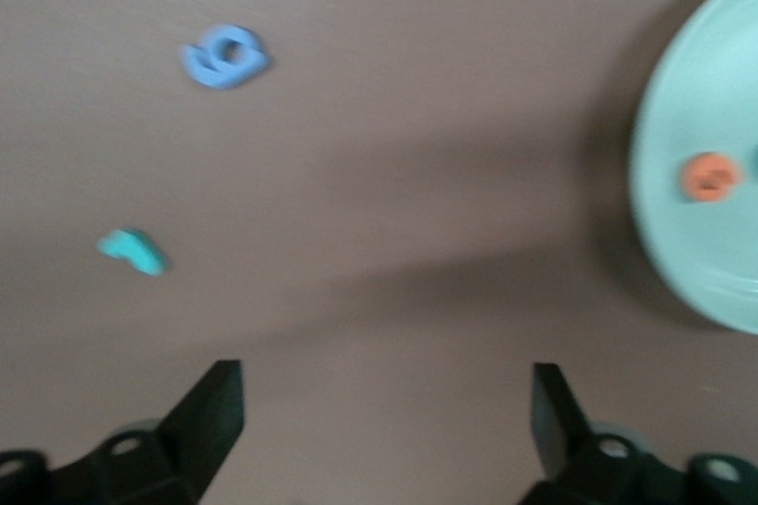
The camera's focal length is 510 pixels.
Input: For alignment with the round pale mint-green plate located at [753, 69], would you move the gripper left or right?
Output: From what I can see, right.
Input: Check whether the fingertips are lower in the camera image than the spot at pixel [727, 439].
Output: No.
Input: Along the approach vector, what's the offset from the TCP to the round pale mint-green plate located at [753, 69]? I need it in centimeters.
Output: About 10.4 cm.
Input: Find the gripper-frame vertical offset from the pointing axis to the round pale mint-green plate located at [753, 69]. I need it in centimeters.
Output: You'd move 10.9 cm up.
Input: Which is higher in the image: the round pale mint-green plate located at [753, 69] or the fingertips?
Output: In the image, the round pale mint-green plate located at [753, 69] appears higher than the fingertips.
